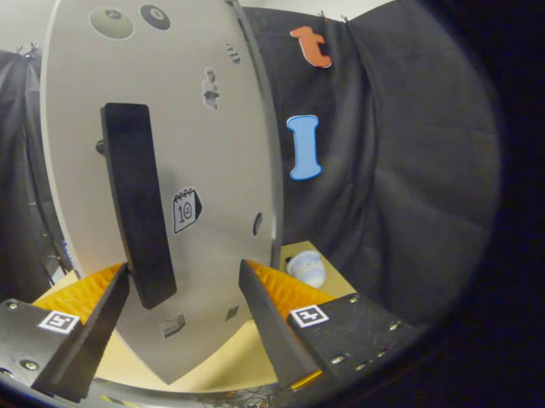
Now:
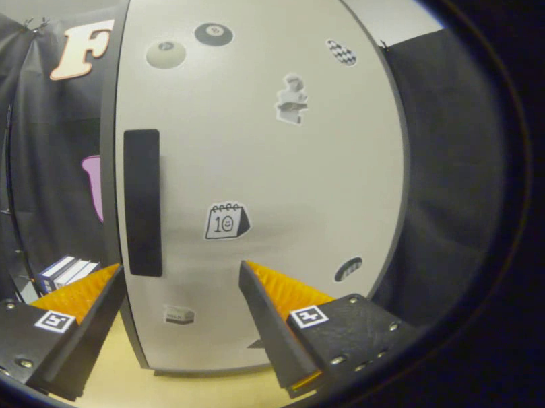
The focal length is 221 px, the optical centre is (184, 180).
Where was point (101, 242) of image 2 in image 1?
hidden
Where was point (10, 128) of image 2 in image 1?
[27, 140]
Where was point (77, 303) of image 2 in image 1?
on the gripper
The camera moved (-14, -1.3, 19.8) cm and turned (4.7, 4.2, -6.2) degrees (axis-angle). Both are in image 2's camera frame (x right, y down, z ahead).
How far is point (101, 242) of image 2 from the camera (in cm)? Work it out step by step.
In image 1: hidden, so can't triangulate
Depth ≈ 65.9 cm
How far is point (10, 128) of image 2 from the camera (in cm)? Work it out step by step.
In image 1: (27, 140)
Lens distortion: too large to triangulate
Depth ≈ 61.6 cm
